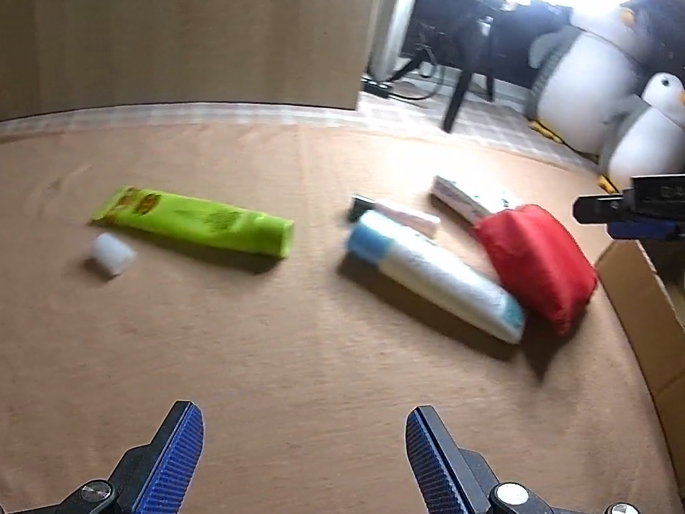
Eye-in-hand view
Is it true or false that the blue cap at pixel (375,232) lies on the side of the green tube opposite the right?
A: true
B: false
B
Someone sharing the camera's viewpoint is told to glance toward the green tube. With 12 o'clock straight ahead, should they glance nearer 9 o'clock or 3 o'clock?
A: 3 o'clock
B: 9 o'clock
B
